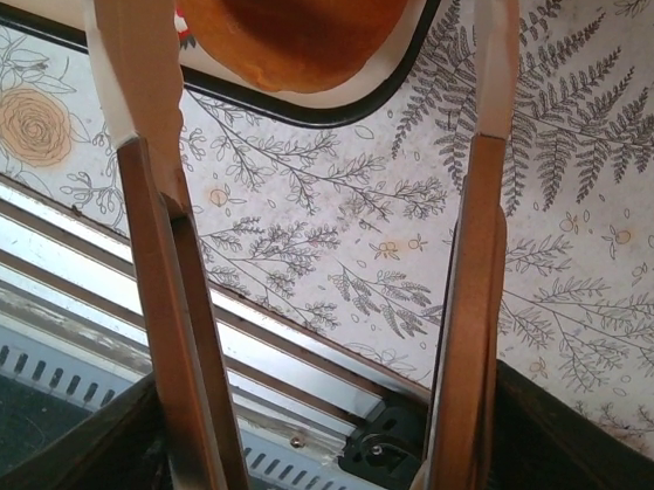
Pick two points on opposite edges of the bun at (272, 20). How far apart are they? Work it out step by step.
True size ~ 7.7 cm
Endpoints: (186, 20), (397, 20)
Size in pixels = 397 - 186 = 211 px
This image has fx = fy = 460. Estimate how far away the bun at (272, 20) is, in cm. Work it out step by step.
Distance = focal length * true size / size in pixels = 460 * 7.7 / 211 = 16.8 cm
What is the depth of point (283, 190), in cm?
23.7
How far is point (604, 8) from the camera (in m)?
0.201
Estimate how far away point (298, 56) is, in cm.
16.5
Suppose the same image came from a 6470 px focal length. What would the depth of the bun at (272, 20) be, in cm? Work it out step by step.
Distance = focal length * true size / size in pixels = 6470 * 7.7 / 211 = 236.1 cm
